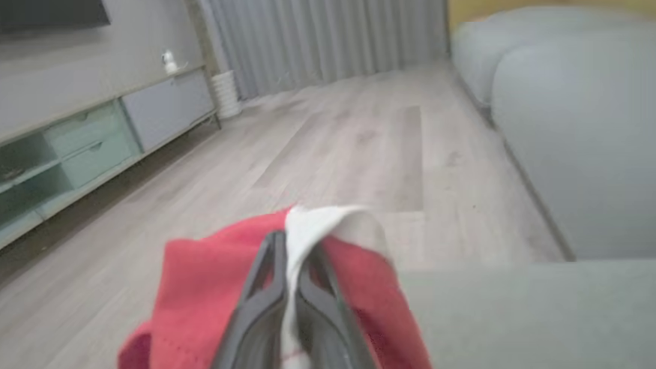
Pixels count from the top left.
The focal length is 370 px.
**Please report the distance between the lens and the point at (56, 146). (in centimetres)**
About 148.2 cm

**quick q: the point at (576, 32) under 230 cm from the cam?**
Yes

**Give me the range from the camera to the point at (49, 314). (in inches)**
About 40.1 in

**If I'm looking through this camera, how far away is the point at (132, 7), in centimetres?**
About 246.9 cm

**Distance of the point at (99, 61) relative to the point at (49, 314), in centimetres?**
About 171.1 cm

